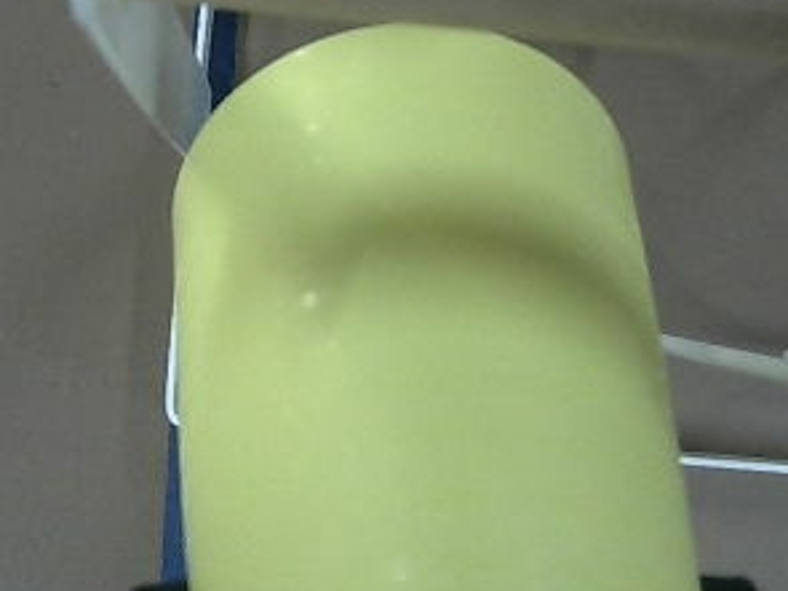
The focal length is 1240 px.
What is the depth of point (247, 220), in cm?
15.4
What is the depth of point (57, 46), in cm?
28.5
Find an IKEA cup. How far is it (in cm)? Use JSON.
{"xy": [444, 576], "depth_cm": 12.4}
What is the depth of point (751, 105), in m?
0.289
